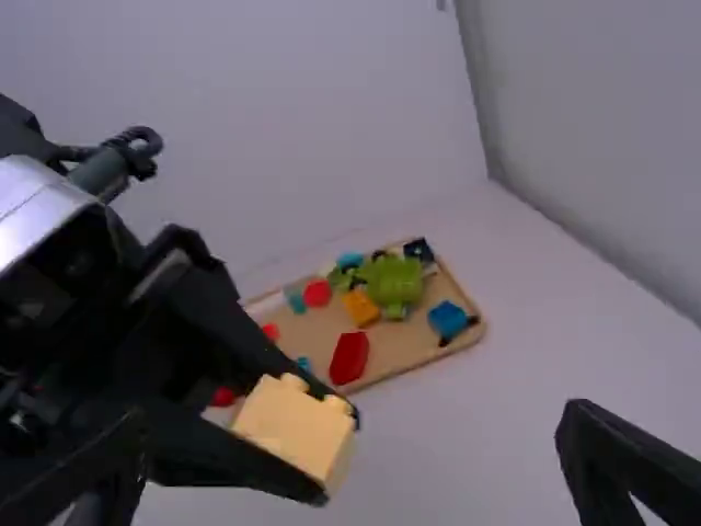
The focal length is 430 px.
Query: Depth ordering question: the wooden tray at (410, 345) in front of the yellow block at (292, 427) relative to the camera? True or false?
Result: false
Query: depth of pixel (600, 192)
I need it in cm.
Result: Looks like 51.5 centimeters.
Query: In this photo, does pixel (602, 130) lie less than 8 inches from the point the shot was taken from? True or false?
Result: false
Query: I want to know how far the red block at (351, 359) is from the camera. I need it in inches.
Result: I'd say 18.8 inches.
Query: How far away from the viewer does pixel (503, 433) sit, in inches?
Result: Pixel (503, 433) sits about 14.6 inches away.
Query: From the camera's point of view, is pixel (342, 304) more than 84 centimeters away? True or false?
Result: false
